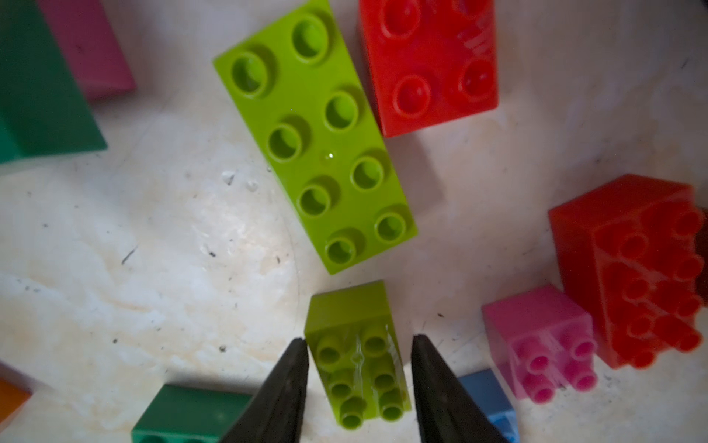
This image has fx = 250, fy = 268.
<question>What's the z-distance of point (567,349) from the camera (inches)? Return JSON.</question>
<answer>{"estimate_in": 4}</answer>
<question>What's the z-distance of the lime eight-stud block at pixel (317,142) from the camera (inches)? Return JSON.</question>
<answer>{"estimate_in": 3}</answer>
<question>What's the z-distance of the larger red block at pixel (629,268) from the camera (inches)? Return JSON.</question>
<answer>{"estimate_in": 3}</answer>
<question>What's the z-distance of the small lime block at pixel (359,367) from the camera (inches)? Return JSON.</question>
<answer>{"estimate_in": 4}</answer>
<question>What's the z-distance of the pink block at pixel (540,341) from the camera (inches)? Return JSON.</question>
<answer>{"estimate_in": 4}</answer>
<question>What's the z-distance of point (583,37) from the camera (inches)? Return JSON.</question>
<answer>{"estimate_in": 3}</answer>
